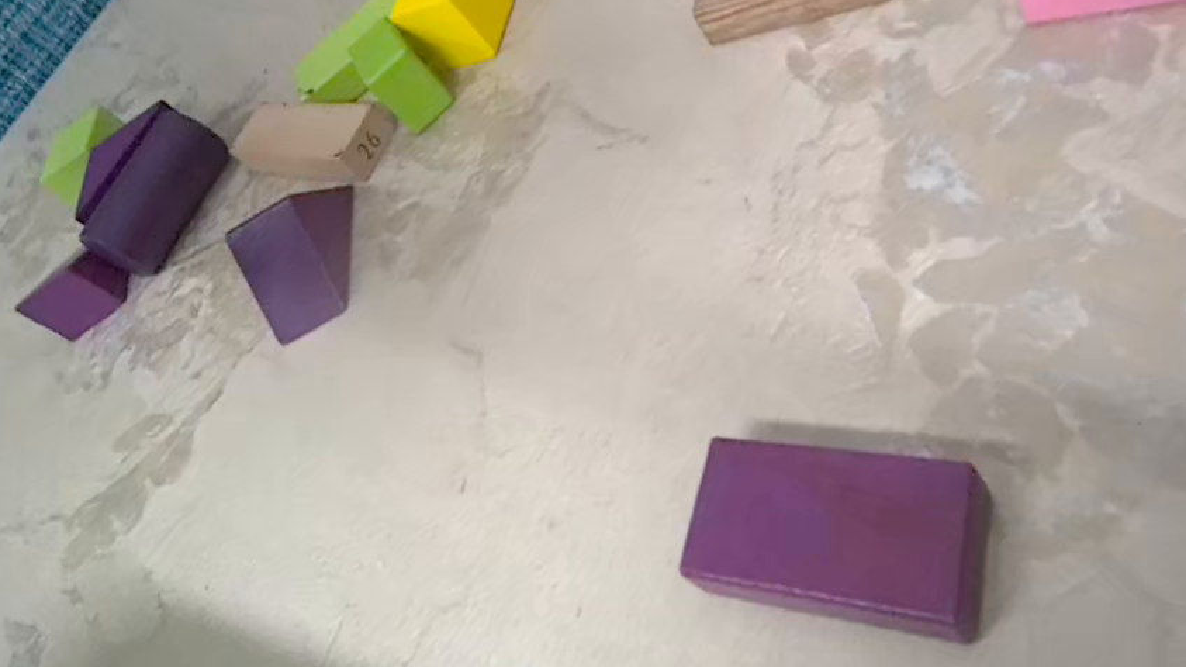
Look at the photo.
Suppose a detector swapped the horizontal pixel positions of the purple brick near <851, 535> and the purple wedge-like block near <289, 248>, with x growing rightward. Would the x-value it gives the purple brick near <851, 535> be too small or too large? Too small
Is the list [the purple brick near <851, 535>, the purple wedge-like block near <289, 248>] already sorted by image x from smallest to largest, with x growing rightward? No
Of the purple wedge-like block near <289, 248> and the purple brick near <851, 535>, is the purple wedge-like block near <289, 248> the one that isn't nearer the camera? Yes
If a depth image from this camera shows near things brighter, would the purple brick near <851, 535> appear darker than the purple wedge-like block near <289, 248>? No
